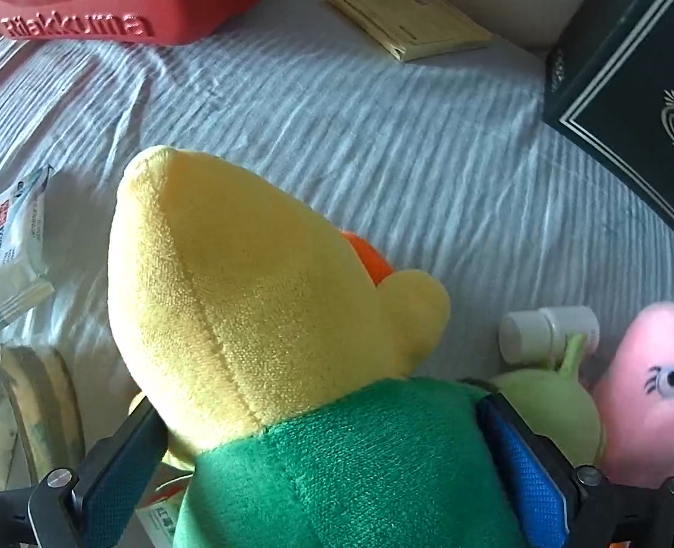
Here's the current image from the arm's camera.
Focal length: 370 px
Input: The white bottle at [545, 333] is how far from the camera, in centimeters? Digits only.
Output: 14.8
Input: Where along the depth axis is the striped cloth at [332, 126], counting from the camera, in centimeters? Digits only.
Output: 19.8
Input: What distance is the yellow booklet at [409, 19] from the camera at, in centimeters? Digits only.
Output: 23.2
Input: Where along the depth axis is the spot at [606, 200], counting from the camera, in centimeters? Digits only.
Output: 21.2
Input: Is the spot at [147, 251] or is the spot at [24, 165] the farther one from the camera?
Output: spot at [24, 165]
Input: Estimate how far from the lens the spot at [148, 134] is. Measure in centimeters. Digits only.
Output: 18.5
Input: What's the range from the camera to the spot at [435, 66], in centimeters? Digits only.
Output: 22.8
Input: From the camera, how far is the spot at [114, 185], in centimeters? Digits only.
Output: 17.2
